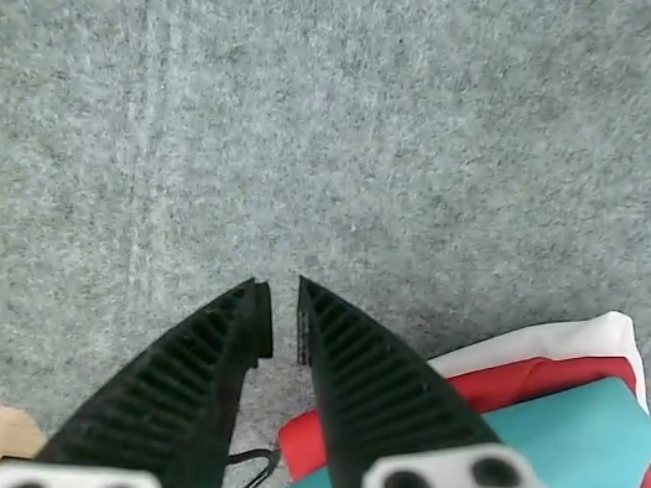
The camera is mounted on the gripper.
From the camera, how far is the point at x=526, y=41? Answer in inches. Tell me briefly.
The point at x=526, y=41 has a depth from the camera of 8.0 in.
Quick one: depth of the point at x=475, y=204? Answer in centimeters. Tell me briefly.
The depth of the point at x=475, y=204 is 22.9 cm.
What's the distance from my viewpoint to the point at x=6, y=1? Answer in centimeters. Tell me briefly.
The point at x=6, y=1 sits 18.5 cm from the camera.
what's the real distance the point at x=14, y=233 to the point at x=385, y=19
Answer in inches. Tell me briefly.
Measured in 3D, the distance from the point at x=14, y=233 to the point at x=385, y=19 is 6.5 in.
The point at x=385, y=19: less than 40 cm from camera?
Yep.
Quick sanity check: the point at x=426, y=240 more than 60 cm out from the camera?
Nope.
